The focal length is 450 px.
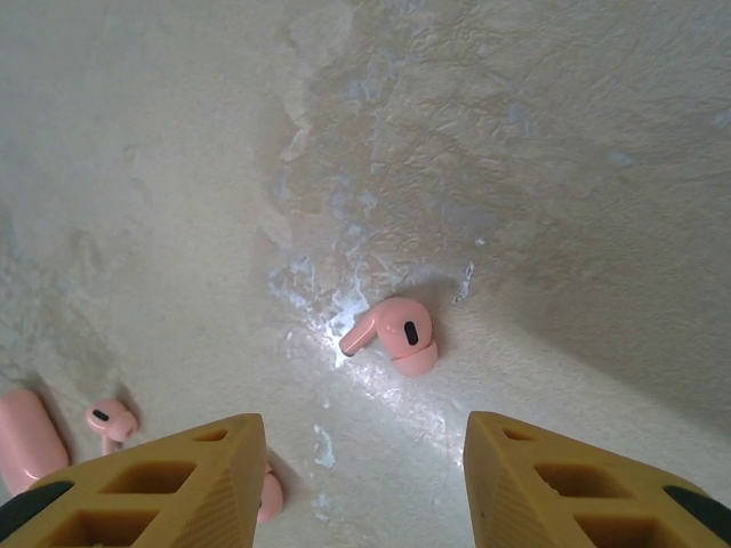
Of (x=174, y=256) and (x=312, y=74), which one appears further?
(x=174, y=256)

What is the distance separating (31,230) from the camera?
0.794ft

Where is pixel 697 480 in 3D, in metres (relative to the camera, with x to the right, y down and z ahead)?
(0.076, 0.047, 0.101)

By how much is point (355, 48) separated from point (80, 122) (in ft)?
0.489

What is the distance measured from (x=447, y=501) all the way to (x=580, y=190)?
0.314 feet

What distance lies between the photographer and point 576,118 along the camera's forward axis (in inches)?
4.13

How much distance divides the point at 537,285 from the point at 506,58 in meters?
0.057

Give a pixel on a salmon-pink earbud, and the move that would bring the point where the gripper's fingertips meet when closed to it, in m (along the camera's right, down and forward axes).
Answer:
[394,335], offset (0.008, -0.016, 0.030)

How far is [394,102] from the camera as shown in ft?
0.418

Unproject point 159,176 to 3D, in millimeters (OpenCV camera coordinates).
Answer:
(-83, -39, 183)

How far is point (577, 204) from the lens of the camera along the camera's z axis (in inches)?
4.21

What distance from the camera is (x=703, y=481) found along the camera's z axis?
10.0cm

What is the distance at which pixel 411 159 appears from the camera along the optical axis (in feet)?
0.416

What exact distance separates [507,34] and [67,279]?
0.230 m

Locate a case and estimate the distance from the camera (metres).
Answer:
[23,440], 0.238 metres

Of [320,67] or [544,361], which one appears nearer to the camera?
[544,361]

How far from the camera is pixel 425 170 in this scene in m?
0.125

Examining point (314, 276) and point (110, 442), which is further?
point (110, 442)

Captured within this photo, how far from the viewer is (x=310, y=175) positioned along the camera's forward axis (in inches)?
5.70
